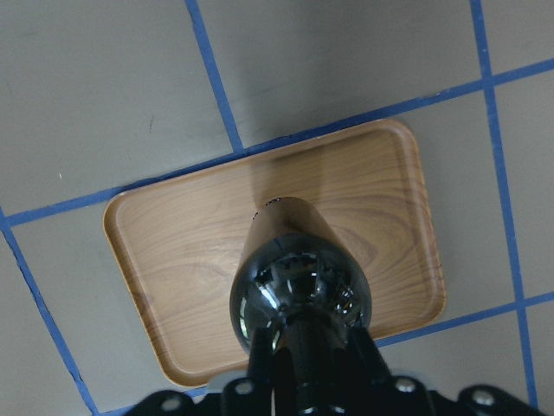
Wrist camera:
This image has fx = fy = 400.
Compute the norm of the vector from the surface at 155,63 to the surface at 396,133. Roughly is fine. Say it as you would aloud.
nine inches
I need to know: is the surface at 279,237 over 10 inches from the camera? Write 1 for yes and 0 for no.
0
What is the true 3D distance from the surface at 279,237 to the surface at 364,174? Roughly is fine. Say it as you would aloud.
eight inches
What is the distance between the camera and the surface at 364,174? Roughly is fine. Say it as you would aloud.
fifteen inches
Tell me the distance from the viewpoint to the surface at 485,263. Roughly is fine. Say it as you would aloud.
seventeen inches
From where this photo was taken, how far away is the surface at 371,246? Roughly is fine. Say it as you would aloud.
sixteen inches
